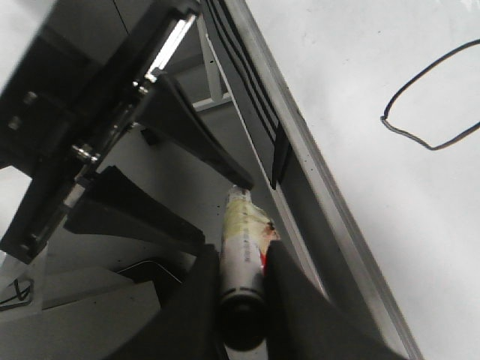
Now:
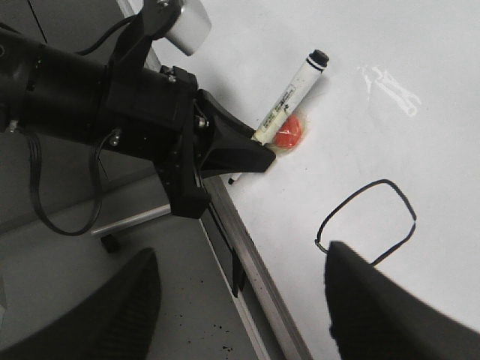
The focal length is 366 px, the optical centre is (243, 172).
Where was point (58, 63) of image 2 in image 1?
moved
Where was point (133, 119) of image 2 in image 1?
moved
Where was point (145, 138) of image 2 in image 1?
moved
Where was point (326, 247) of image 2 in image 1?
[396, 125]
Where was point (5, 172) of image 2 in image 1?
hidden
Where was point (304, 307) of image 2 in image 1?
[358, 189]
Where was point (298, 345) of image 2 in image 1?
[348, 225]
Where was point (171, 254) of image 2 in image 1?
hidden
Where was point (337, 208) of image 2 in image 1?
[414, 78]
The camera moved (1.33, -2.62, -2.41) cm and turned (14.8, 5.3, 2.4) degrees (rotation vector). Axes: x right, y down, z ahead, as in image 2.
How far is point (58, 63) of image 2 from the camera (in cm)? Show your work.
In image 1: it moved, so can't triangulate
Depth ~ 21.4 cm
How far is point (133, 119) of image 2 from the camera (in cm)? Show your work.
In image 1: it moved, so can't triangulate
Depth ~ 23.2 cm
